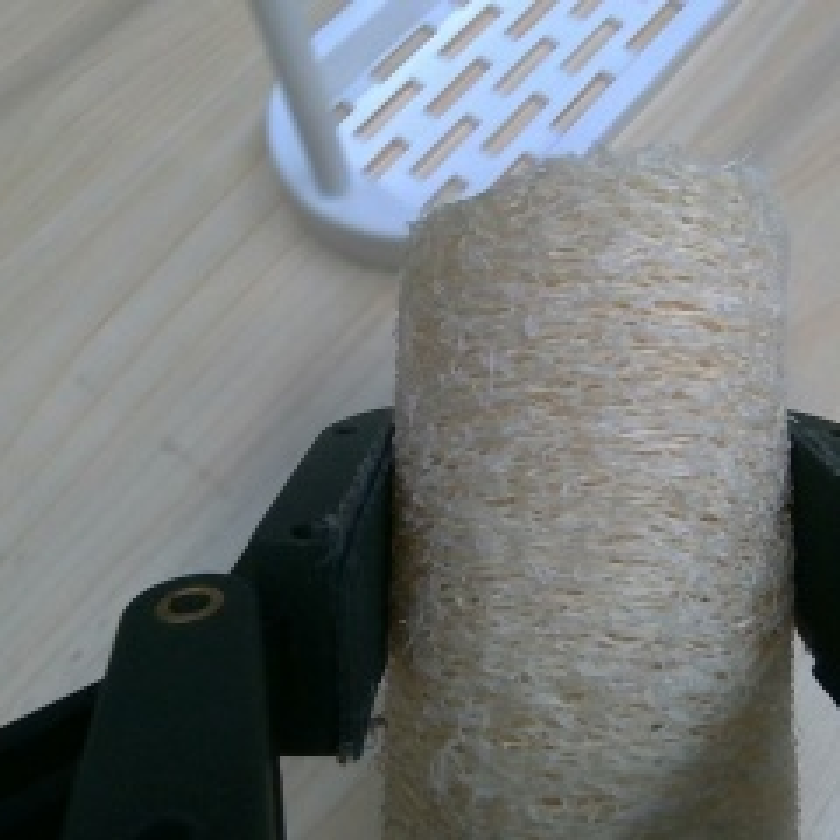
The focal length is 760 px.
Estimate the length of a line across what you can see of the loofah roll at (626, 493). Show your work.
Actual size ≈ 3.7 cm
Opposite edges: (397, 496), (785, 492)
Size in pixels = sqrt((785 - 397)^2 + (496 - 492)^2) = 388 px
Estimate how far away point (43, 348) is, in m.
0.17
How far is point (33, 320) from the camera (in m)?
0.17
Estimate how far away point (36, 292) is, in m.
0.17
